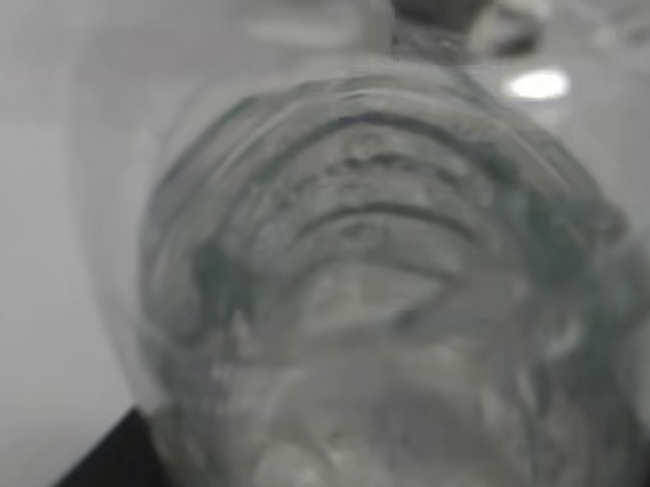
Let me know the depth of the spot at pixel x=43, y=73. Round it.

Approx. 28 centimetres.

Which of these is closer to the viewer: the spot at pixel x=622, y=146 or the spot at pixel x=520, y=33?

The spot at pixel x=622, y=146.

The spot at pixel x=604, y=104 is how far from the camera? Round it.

Approx. 25 centimetres.

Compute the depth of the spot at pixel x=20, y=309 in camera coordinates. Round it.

Approx. 21 centimetres.

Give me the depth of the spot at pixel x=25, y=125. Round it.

Approx. 26 centimetres.

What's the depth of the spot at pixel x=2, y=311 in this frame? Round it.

Approx. 21 centimetres.

